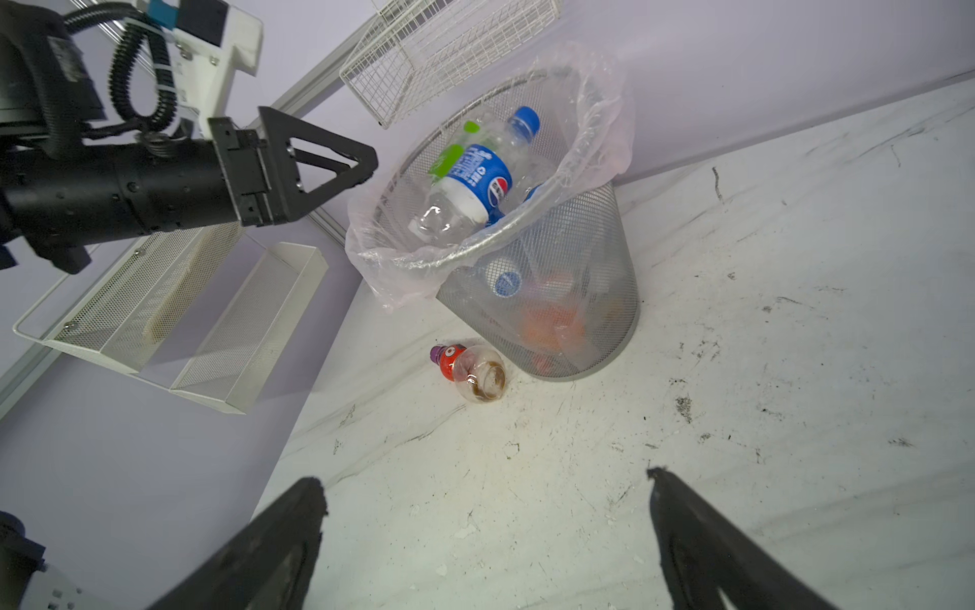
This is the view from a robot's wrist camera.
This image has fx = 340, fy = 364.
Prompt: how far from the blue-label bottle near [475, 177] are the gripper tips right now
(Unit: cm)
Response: Distance is 25.9 cm.

